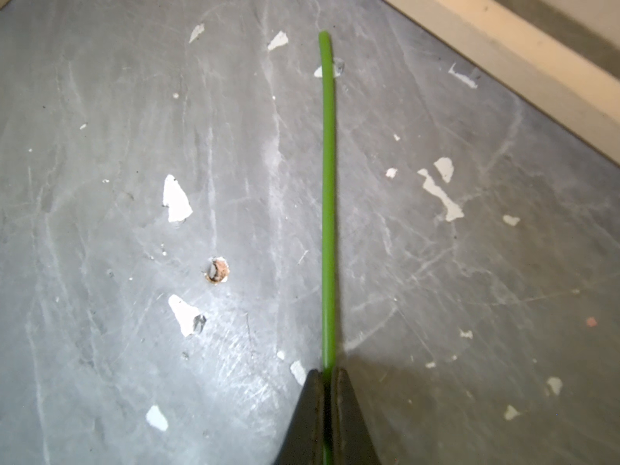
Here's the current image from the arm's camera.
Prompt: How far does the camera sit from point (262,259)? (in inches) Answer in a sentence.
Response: It's 4.3 in away.

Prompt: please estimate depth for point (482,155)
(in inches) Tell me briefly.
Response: Around 4.0 in.

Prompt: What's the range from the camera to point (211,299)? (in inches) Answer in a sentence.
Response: That's 4.3 in.

